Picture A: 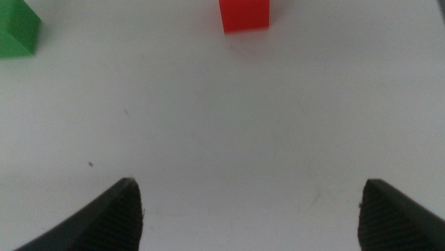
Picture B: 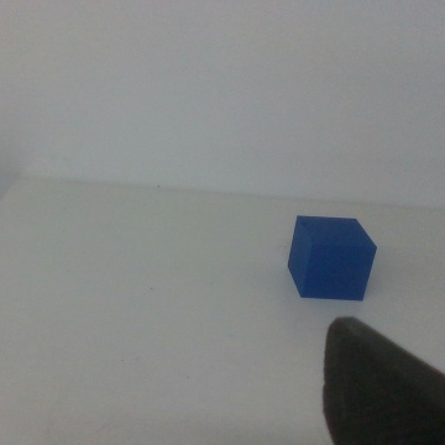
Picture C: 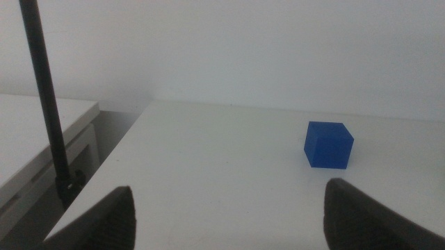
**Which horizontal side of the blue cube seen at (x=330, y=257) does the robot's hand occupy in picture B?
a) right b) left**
b) left

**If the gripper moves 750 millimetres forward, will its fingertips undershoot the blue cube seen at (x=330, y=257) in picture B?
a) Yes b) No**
b) No

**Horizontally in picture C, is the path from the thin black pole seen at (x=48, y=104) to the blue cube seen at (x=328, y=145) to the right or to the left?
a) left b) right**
b) right

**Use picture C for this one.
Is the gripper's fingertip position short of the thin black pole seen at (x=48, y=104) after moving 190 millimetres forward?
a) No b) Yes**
b) Yes

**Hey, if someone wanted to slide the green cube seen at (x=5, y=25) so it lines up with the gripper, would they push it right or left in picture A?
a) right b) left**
a) right

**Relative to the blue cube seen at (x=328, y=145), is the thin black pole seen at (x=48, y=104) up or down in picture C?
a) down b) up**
b) up

